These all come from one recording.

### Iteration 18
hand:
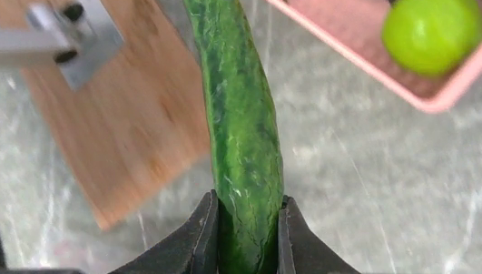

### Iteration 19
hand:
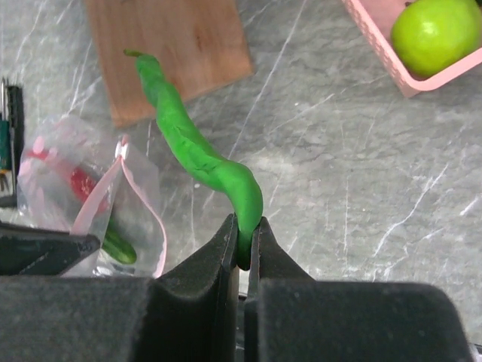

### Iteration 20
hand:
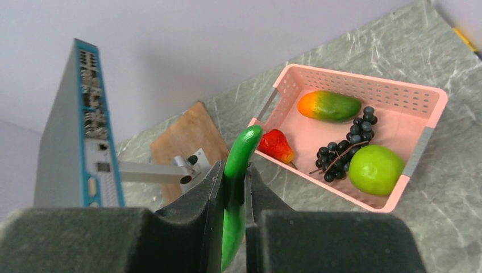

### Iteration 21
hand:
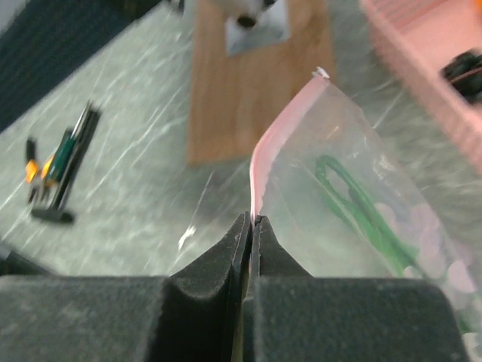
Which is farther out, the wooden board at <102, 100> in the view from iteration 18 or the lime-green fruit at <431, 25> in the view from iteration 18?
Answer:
wooden board
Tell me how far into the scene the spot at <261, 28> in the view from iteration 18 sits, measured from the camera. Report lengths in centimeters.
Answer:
43.9
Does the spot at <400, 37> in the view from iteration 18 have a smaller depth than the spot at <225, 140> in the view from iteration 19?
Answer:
yes
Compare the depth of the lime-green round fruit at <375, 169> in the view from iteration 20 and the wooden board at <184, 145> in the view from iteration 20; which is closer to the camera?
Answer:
lime-green round fruit
